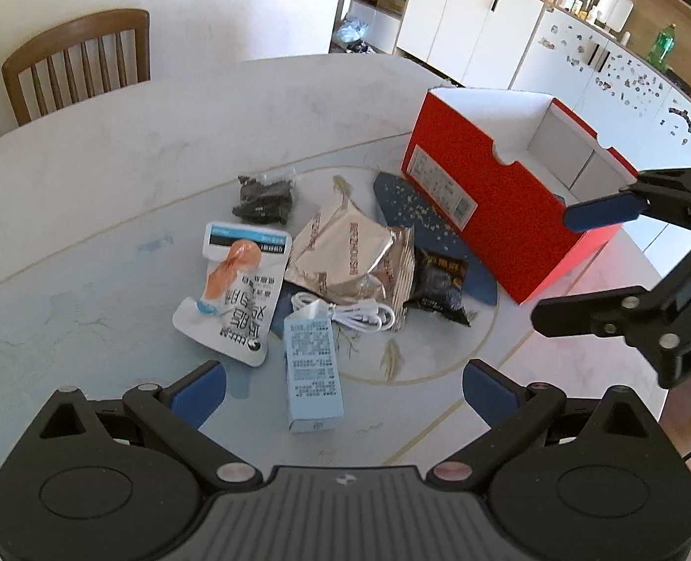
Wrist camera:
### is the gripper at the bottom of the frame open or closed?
It's open.

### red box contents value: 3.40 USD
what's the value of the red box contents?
3.40 USD

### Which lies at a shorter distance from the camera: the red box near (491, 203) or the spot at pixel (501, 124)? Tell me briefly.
the red box near (491, 203)

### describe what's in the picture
A black gripper with blue pads is over a table holding snack packets, a small light-blue carton, a coiled white cable and an open red box, with a wooden chair and white cabinets behind.

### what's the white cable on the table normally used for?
charging or connecting devices

